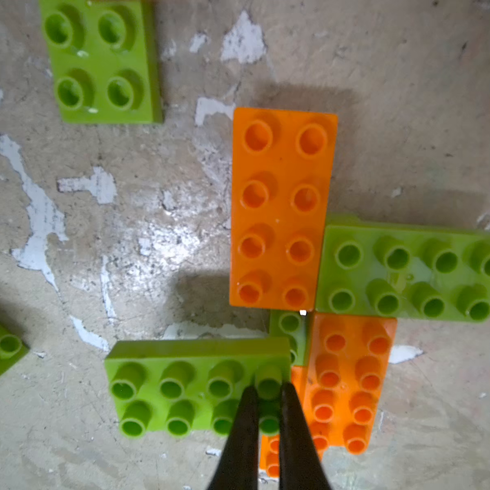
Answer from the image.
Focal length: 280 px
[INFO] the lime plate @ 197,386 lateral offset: left: 2.5 centimetres
